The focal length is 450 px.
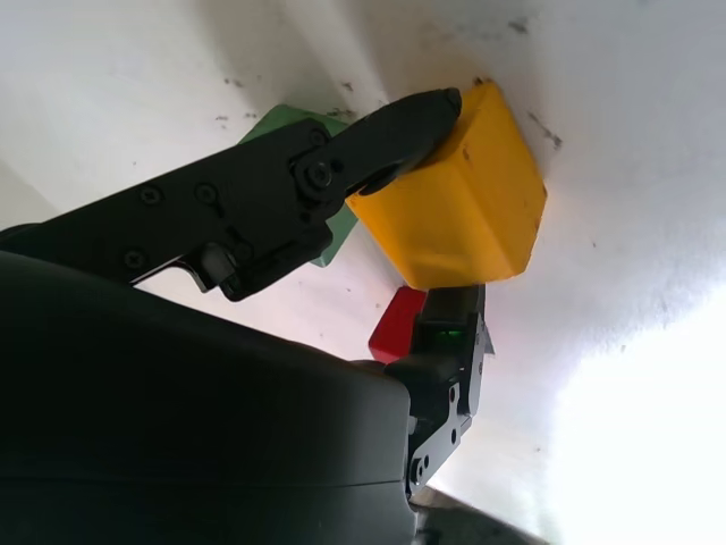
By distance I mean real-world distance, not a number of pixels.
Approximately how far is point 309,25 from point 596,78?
0.104m

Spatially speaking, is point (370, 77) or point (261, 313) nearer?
point (370, 77)

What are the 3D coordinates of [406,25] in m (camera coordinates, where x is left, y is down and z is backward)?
(-0.012, -0.085, -0.151)

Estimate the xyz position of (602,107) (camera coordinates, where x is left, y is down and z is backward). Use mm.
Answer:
(-74, -54, -142)

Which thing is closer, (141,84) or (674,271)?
(674,271)

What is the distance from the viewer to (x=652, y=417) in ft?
0.892

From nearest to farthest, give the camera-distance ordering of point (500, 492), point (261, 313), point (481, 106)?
point (481, 106)
point (261, 313)
point (500, 492)

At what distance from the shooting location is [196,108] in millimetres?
240

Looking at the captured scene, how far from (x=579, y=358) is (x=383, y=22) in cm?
20.8

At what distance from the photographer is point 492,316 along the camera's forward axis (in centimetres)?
26.4

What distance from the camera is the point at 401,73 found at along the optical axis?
0.167 meters

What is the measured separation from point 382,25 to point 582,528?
66.9 cm

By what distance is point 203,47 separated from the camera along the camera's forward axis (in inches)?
7.96

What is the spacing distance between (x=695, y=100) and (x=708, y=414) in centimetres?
19.9

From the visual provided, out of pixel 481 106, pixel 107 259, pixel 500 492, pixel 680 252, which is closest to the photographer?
pixel 107 259

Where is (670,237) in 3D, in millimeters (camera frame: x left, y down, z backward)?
(-114, -14, -168)

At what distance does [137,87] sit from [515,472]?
525 millimetres

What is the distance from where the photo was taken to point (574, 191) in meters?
0.172

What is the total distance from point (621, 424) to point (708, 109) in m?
0.234

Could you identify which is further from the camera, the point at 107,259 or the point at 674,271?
the point at 674,271

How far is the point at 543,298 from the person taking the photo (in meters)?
0.230

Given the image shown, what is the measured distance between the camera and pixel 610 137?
149 millimetres

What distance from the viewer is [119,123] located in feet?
0.975
